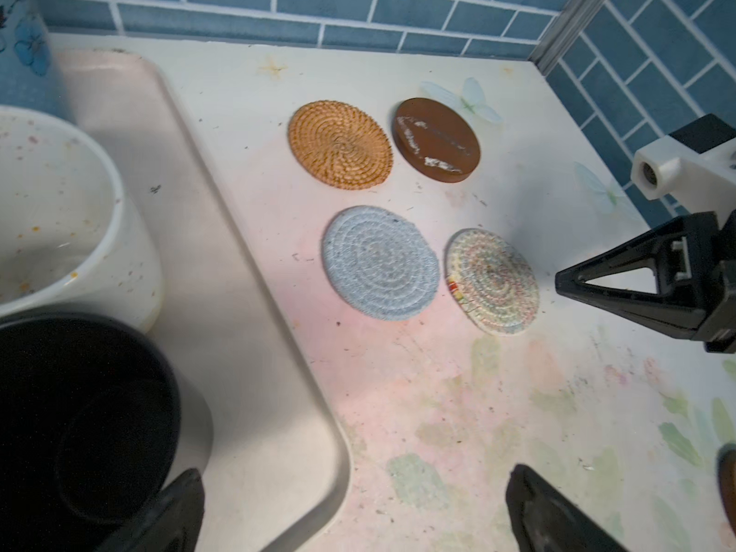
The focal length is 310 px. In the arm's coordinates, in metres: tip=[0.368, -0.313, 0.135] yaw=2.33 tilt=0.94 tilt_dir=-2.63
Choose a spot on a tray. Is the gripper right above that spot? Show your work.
Tray: at (219, 305)
Spot straight below the gripper: (290, 469)
Offset right in the image: about -0.058 m
Offset up in the image: about 0.098 m
Image right, in the arm's axes = (cos(yaw), sin(yaw)) = (cos(2.33), sin(2.33)) = (-0.688, 0.725)
Image up, in the arm's axes = (-sin(yaw), cos(yaw)) = (-0.725, -0.688)
Move = offset right * image right + offset up * image up = -0.058 * (-0.688, 0.725) + 0.098 * (-0.725, -0.688) = (-0.031, -0.109) m
New position = tip + move = (0.368, -0.313) + (-0.031, -0.109) = (0.337, -0.422) m
Distance to move = sqrt((-0.031)^2 + (-0.109)^2) = 0.113 m
Lined up (within 0.02 m)? 0.113 >= 0.02, so no
